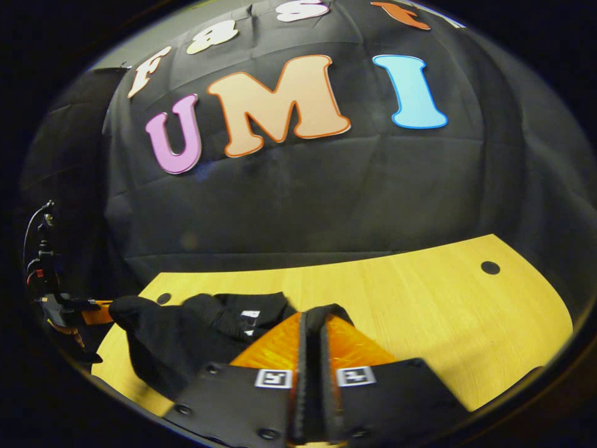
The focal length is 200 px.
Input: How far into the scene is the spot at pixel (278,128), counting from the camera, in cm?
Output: Roughly 49.3 centimetres
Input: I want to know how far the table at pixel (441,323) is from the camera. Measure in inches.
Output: Roughly 9.4 inches
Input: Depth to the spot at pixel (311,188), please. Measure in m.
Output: Roughly 0.552 metres
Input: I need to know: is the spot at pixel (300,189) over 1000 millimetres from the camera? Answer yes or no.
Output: No
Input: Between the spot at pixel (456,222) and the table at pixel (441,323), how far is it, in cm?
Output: Roughly 39.2 centimetres
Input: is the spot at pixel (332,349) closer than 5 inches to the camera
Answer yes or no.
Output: Yes
